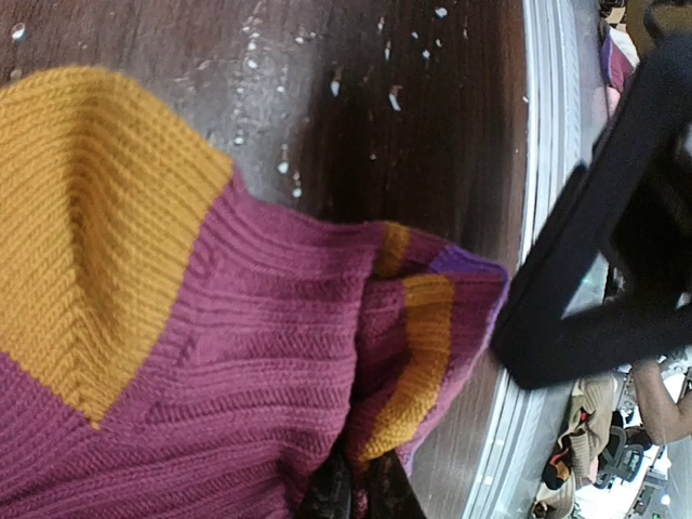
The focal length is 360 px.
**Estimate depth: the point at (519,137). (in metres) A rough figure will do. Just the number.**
0.16

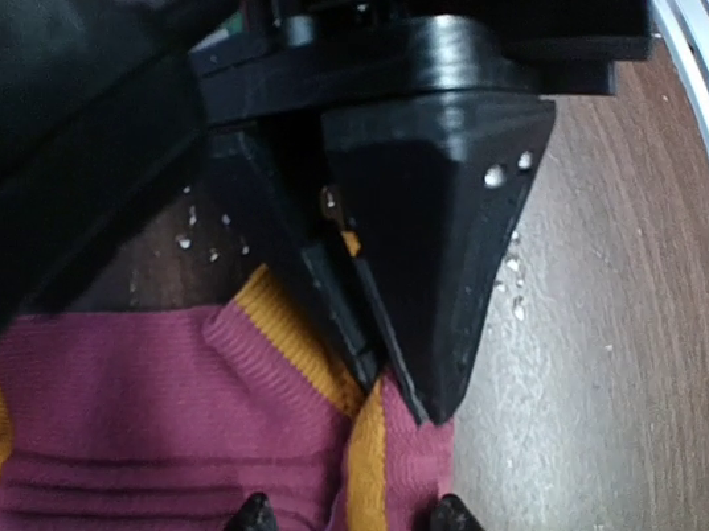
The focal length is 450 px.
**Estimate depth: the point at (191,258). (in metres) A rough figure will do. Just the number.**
0.13

